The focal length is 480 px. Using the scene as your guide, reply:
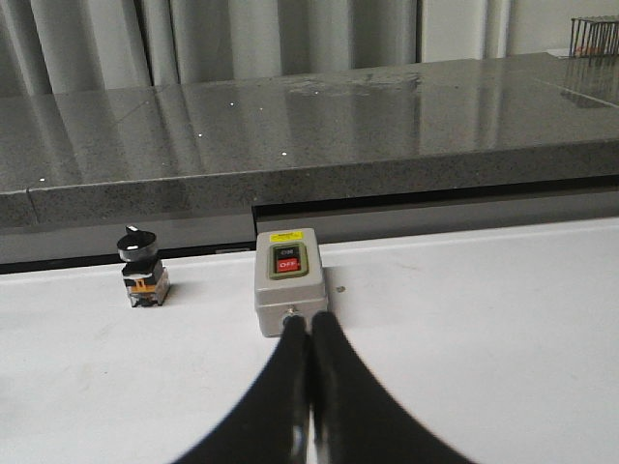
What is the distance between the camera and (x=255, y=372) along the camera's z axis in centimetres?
36.8

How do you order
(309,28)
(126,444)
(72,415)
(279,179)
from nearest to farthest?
(126,444)
(72,415)
(279,179)
(309,28)

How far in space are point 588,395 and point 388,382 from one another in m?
0.133

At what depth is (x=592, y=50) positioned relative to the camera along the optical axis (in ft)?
3.044

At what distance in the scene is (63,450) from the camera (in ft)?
1.038

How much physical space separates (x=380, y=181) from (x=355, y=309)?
0.149 m

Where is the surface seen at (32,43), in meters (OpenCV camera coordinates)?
(-0.594, -0.383, 1.041)

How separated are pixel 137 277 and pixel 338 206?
22.8 cm

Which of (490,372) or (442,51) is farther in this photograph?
(442,51)

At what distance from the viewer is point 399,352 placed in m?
0.377

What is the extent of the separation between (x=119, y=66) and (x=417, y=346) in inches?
36.84

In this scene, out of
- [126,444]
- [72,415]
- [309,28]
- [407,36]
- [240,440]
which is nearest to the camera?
[240,440]

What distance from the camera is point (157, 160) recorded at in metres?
0.551

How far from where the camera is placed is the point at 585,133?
52.2 cm

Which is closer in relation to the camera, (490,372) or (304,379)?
(304,379)

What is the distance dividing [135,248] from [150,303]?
59 millimetres

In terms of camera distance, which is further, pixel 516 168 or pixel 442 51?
pixel 442 51

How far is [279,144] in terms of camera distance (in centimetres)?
58.1

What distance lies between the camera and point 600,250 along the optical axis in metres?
0.489

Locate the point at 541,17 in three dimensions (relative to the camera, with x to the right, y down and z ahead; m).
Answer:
(0.491, -0.424, 1.004)

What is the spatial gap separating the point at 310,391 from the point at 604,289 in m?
0.435

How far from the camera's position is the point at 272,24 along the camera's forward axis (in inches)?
41.10

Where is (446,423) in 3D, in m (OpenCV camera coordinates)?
(0.091, 0.133, 0.314)
